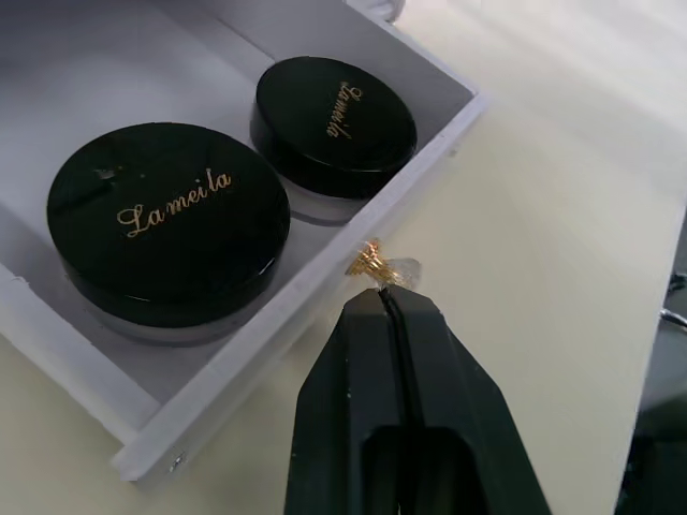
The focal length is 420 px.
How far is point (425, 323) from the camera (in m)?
0.07
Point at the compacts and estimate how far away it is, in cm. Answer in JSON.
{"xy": [170, 220], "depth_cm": 9.5}
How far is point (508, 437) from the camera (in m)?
0.06
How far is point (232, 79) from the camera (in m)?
0.17
